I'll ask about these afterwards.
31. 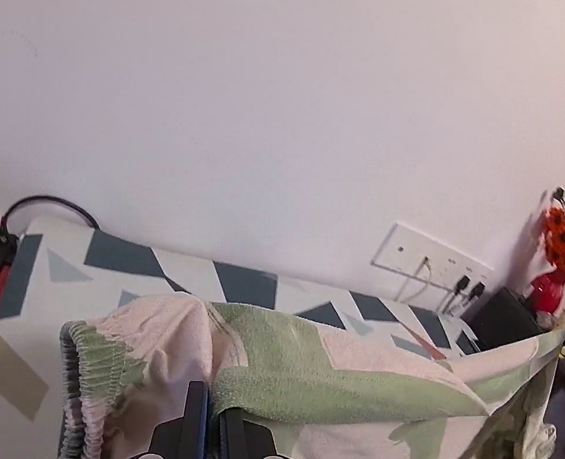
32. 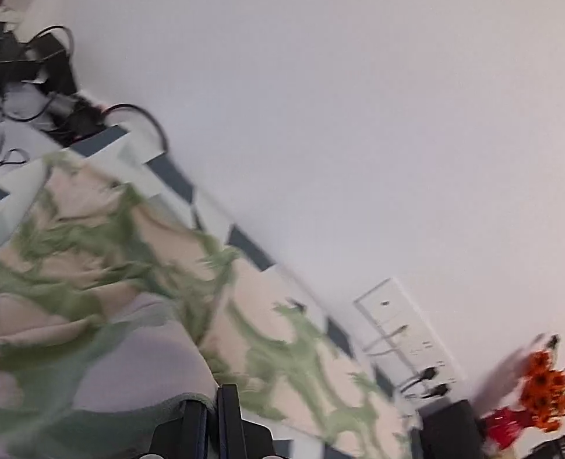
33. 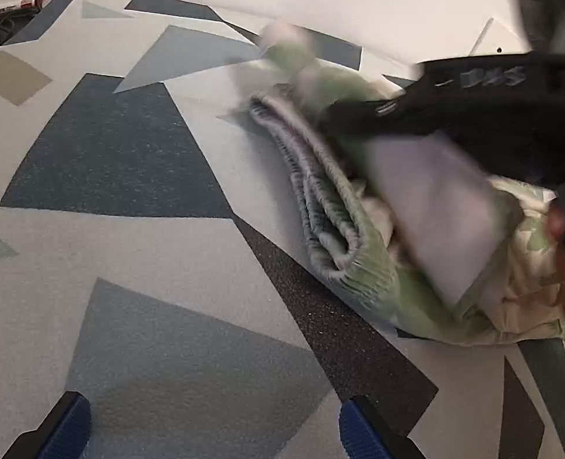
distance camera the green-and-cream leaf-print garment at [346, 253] roughly 15.8 cm
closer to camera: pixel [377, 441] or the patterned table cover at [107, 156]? pixel [377, 441]
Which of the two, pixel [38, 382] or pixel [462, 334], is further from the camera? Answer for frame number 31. pixel [462, 334]
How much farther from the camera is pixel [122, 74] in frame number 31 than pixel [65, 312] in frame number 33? 23.1 cm
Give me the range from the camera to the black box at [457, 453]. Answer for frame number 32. roughly 62.2 cm
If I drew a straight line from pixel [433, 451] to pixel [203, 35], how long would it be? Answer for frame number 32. roughly 95.1 cm
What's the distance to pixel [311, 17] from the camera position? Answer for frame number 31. roughly 37.9 cm
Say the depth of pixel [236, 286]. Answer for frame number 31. roughly 47.1 cm
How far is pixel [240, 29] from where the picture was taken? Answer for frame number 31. roughly 36.3 cm
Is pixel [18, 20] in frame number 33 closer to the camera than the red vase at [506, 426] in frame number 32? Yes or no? yes
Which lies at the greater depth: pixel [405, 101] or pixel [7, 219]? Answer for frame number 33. pixel [405, 101]
